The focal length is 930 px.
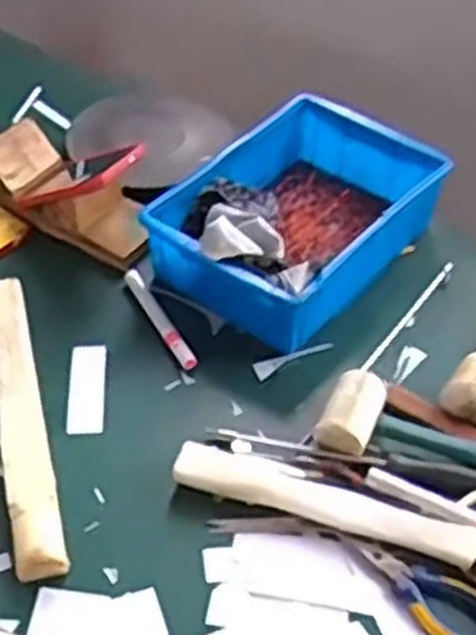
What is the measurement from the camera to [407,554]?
0.763 m

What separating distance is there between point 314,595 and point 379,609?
2.08 inches

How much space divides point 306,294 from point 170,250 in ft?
0.519

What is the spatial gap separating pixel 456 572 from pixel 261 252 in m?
0.352

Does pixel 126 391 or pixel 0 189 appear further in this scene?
pixel 0 189

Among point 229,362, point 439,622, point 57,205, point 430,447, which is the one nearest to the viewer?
point 439,622

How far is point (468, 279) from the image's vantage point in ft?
3.300

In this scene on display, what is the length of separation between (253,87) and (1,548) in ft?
4.786

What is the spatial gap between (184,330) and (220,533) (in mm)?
245

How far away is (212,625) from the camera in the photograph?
2.379 ft

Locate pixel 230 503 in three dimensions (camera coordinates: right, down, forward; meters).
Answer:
(-0.007, 0.162, 0.801)

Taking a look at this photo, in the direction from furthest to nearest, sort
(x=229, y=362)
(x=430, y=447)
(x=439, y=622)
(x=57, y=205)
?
(x=57, y=205) > (x=229, y=362) > (x=430, y=447) > (x=439, y=622)

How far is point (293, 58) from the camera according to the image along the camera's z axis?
1964 millimetres

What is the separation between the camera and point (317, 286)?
2.949 feet

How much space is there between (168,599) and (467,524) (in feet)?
0.852

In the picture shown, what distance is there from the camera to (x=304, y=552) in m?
0.773

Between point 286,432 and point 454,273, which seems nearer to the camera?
point 286,432

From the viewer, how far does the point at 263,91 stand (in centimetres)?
204.4

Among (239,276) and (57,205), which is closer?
(239,276)

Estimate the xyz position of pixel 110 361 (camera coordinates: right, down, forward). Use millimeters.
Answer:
(-127, 44, 932)

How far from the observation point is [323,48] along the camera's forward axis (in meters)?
1.931

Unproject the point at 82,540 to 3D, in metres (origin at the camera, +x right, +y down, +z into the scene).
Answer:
(-0.132, 0.190, 0.775)

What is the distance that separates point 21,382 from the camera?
0.881 metres
